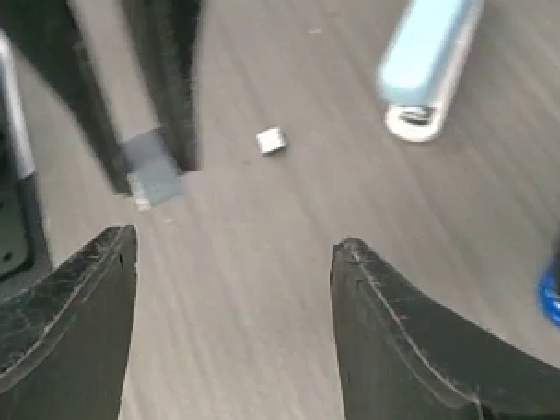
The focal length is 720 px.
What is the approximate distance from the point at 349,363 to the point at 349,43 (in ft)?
1.183

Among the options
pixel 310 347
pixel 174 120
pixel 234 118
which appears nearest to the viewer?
pixel 174 120

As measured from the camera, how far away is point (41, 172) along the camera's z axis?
1.612 feet

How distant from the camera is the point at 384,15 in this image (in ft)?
1.505

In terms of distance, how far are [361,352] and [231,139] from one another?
354 mm

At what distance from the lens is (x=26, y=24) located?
15.1cm

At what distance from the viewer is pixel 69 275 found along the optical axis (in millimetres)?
115

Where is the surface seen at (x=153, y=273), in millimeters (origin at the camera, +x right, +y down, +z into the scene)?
(-76, 38, 435)

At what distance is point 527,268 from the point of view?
14.71 inches

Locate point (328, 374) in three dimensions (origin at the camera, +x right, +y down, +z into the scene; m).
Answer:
(0.025, 0.085, 0.382)

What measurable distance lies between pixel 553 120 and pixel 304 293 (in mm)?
166

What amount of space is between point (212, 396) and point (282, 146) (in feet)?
0.500

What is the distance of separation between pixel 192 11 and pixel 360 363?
0.098m

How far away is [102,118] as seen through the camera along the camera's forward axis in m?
0.183

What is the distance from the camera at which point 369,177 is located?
1.373ft

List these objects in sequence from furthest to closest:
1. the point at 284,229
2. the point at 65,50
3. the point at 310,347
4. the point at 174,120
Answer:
the point at 284,229
the point at 310,347
the point at 174,120
the point at 65,50

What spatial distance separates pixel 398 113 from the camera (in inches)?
16.43

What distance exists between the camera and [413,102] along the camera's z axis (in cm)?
37.9

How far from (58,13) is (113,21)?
0.394 m

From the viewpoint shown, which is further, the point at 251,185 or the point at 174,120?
the point at 251,185

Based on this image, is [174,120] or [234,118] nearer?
[174,120]

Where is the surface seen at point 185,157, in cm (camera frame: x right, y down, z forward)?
(-2.8, -1.5, 20.7)

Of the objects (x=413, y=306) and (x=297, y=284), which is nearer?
(x=413, y=306)
